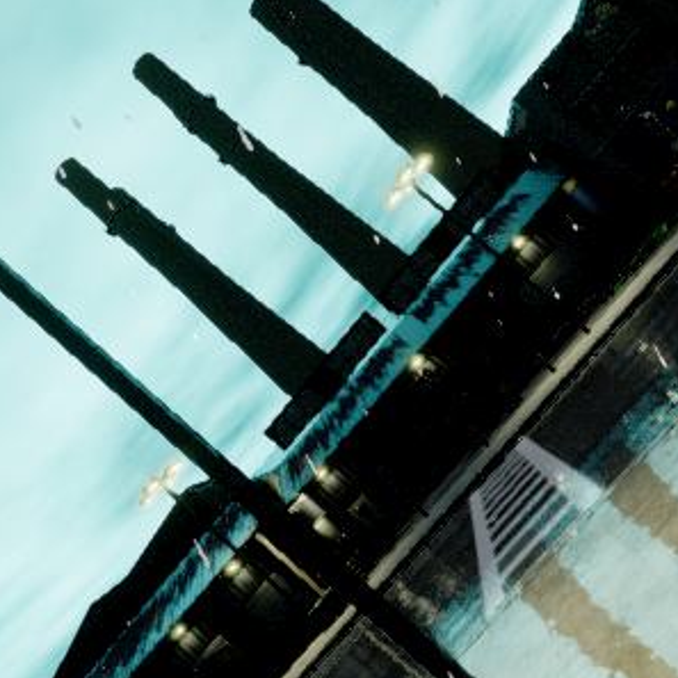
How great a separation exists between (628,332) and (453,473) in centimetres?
1647

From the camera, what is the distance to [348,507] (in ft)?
150

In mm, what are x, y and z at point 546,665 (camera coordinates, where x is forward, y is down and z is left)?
(7098, 3401, -2149)

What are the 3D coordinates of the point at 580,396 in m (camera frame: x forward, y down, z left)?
(20.77, 1.80, -6.99)

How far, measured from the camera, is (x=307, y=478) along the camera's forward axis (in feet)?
133

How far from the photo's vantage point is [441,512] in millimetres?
26237

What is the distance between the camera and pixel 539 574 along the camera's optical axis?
9.77m

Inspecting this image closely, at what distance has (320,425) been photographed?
45.0 m

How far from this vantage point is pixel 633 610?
20.9 ft

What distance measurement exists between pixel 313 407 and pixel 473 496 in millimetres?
26255

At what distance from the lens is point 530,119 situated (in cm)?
3906

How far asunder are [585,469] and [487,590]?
117 inches

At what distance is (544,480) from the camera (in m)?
16.0

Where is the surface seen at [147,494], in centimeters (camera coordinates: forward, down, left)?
(3160, 703, 836)

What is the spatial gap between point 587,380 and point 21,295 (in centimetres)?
1865

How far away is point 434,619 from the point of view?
14.7m
